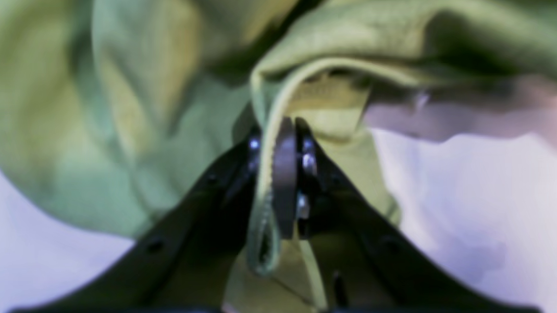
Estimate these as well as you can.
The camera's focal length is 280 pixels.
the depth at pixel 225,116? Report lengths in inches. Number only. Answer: 5.0
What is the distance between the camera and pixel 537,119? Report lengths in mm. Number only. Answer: 151
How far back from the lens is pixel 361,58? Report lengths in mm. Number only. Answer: 125
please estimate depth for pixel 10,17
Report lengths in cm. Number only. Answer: 10.9
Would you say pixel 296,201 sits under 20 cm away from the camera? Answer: Yes.
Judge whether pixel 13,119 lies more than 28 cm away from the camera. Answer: No.
